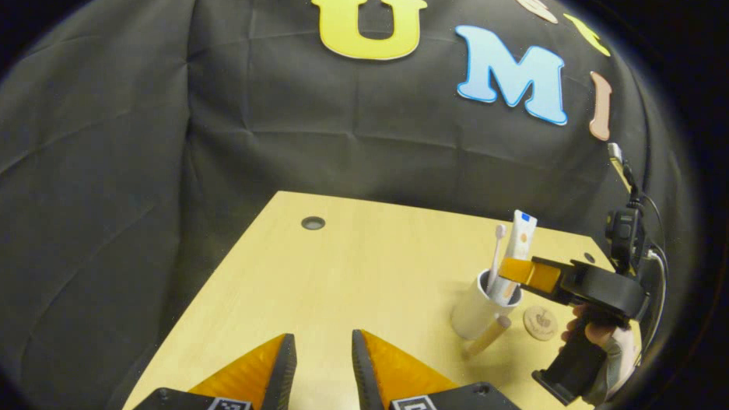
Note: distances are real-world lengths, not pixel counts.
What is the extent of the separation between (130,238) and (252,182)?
1.516 feet

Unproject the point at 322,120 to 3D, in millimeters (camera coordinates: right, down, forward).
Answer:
(-112, -280, 681)

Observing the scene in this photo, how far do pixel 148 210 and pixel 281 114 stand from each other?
54.6 cm

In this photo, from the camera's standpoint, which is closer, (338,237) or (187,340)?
(187,340)

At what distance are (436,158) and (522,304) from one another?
19.75 inches

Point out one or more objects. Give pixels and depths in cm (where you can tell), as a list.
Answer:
- wooden desktop [362,272]: 49.1 cm
- round coaster [541,322]
- toothpaste [520,244]: 30.4 cm
- white cup [477,314]: 33.4 cm

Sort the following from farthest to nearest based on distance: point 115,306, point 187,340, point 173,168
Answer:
1. point 173,168
2. point 115,306
3. point 187,340

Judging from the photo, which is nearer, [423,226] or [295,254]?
[295,254]

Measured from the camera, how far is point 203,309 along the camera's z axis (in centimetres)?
33.3

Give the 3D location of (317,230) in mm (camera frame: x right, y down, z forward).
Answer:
(-118, 72, 608)

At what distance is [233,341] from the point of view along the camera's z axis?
0.292m

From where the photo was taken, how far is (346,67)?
61.5cm

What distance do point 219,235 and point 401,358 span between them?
949 millimetres

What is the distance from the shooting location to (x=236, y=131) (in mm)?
692

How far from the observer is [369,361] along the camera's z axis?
10.3cm

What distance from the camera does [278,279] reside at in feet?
1.438

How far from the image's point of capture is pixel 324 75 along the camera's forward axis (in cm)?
62.6

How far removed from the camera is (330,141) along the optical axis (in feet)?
2.312
